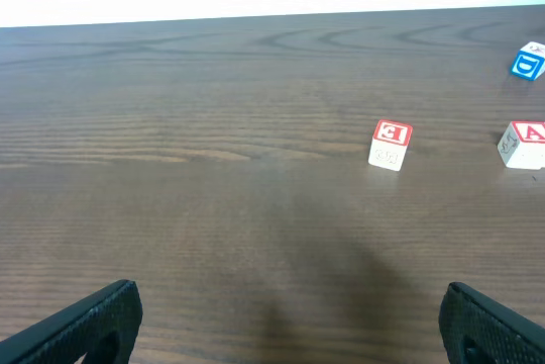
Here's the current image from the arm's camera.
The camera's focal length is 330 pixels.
The lateral shift required before the jaws line up with the white block at pixel x=392, y=135 is 9.0 centimetres right.
To grasp the blue-lettered block at pixel x=535, y=55, the jaws have to slide right.
In the camera picture, the vertical way to aim at the blue-lettered block at pixel x=535, y=55 is up.
Depth-wise, along the approach, the blue-lettered block at pixel x=535, y=55 lies in front of the fingers by 32.9 centimetres.
